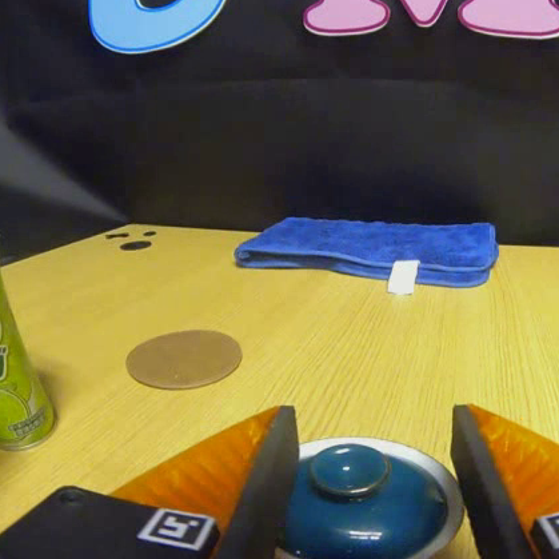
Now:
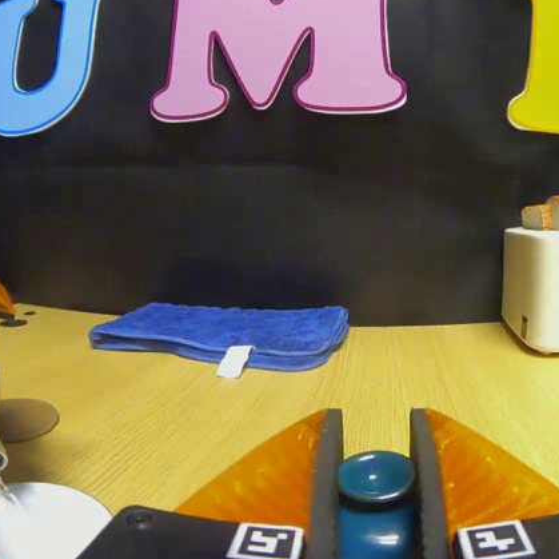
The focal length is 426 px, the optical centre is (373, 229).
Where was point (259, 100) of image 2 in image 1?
[423, 18]
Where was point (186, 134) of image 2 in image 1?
[340, 48]
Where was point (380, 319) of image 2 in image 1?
[524, 239]
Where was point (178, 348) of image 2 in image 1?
[336, 264]
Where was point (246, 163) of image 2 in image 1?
[405, 78]
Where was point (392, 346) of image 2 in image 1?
[545, 266]
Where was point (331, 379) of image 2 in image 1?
[502, 298]
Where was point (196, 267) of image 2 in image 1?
[346, 184]
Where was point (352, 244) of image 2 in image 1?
[508, 166]
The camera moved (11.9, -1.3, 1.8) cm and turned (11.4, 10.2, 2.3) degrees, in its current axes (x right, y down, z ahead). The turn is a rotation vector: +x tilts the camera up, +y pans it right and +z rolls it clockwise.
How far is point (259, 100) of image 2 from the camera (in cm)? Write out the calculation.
Match in image 1: (423, 18)
Lens distortion: too large to triangulate
Estimated depth ≈ 56.6 cm
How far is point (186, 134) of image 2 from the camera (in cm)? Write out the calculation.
Match in image 1: (340, 48)
Lens distortion: too large to triangulate
Estimated depth ≈ 57.2 cm
